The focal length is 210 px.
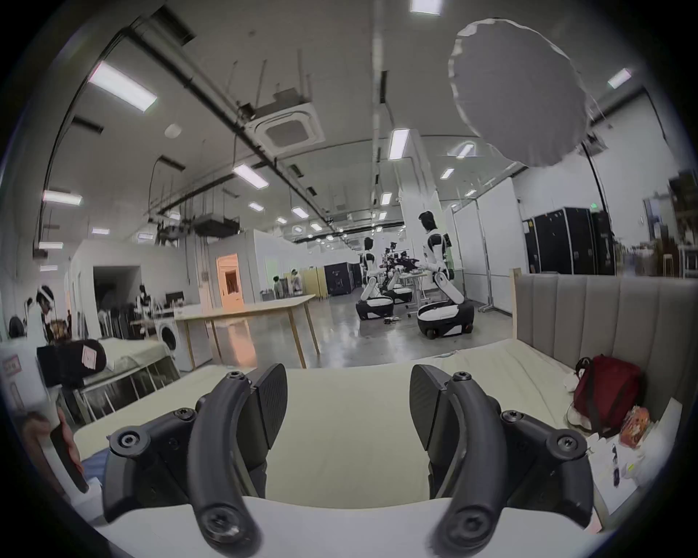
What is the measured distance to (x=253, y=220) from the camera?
27.303ft

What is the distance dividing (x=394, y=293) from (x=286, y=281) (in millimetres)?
3673

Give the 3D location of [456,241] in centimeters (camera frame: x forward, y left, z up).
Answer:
(385.5, -222.7, 79.3)

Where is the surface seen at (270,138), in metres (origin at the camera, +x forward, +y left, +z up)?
(2.646, 1.261, 2.259)

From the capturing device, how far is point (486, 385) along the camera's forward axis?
1.928 ft

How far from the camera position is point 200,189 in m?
4.116

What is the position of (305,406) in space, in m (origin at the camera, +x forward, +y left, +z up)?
(0.694, 0.171, -0.496)

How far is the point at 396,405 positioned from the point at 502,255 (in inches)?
107.17

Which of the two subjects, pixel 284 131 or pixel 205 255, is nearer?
pixel 284 131

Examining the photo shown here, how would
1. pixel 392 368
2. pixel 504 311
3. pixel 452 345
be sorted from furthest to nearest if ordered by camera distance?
1. pixel 504 311
2. pixel 452 345
3. pixel 392 368

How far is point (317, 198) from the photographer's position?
894.9 cm

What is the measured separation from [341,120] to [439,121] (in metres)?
2.999

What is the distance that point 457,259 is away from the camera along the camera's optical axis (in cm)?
388.5

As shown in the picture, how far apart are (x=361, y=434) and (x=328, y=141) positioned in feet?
22.965

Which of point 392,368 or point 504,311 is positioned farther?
point 504,311

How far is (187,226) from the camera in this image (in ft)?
19.349

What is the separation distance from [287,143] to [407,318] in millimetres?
3681

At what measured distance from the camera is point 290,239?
8.420 m

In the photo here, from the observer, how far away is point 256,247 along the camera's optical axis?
22.625 feet

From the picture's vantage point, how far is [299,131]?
105.22 inches

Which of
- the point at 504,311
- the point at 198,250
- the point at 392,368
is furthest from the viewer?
the point at 198,250

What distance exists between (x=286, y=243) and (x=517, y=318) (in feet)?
28.279

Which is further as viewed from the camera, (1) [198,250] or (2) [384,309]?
(1) [198,250]
